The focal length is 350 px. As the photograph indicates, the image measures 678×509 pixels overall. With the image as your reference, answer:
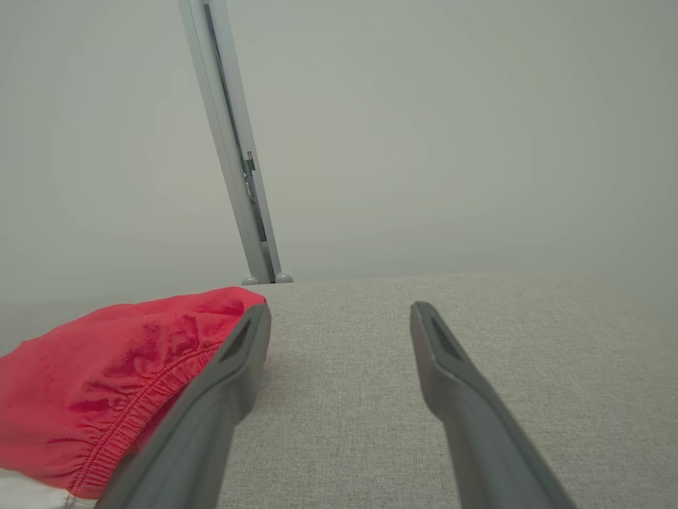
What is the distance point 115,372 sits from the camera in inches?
8.39

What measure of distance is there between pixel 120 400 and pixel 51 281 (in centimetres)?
84.2

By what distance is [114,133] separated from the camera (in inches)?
26.55

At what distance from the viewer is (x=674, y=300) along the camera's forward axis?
66.8cm

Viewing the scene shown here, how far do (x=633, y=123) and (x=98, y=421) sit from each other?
788 millimetres

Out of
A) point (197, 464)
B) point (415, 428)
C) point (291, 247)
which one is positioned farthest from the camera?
point (291, 247)

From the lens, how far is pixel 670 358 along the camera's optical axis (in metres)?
0.275

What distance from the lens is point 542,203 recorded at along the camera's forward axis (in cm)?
64.0

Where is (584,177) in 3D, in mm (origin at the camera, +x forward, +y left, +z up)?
(611, -426, 133)

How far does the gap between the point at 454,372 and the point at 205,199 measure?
71.7 cm

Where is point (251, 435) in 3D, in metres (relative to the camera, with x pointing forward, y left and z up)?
(0.234, 0.062, -0.128)

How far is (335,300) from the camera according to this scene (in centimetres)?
40.7

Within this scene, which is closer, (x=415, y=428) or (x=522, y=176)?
(x=415, y=428)

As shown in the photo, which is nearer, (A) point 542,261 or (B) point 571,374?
(B) point 571,374

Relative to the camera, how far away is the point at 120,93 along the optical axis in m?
0.645

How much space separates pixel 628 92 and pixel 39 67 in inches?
39.77

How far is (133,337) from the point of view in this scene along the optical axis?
22.0 cm

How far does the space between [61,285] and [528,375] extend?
3.319 feet

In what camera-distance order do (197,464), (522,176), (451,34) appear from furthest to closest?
(522,176), (451,34), (197,464)

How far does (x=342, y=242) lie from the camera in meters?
0.727

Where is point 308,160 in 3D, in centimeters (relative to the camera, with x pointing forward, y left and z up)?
(66.8, 5.7, 17.6)

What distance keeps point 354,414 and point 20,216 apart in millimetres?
916

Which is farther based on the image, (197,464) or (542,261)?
(542,261)
